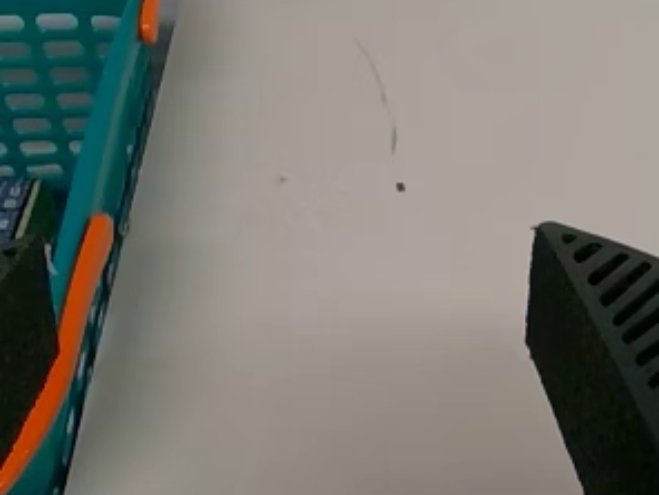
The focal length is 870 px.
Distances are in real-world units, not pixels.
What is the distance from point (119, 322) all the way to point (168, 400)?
4.6cm

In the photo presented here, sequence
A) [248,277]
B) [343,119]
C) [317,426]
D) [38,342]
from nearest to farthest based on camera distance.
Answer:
[38,342] → [317,426] → [248,277] → [343,119]

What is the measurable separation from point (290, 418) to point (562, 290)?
23.0 centimetres

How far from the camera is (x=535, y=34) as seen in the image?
511 mm

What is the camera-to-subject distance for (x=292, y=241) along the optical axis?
0.400 metres

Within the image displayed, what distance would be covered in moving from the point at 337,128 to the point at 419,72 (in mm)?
67

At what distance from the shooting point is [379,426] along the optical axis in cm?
33.3

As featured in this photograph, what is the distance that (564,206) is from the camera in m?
0.413

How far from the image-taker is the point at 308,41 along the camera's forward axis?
0.508m

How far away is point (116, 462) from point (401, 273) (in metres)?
0.145

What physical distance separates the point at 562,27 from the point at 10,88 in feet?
1.150

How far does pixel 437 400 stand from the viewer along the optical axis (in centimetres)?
34.1

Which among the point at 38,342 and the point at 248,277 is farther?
the point at 248,277

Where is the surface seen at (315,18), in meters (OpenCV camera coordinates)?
(-0.008, -0.137, 0.524)

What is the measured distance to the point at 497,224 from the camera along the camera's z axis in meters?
0.406

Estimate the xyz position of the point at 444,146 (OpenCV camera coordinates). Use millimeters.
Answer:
(59, -52, 443)

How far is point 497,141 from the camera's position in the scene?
1.462 feet

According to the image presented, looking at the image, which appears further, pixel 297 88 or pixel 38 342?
pixel 297 88

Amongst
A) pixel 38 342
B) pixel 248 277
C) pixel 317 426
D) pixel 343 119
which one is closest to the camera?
pixel 38 342

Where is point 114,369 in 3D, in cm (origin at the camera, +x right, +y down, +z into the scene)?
(-8.7, 4.9, 35.4)

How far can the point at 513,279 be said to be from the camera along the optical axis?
1.254 feet

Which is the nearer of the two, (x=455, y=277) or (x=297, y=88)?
(x=455, y=277)

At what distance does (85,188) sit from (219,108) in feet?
0.493
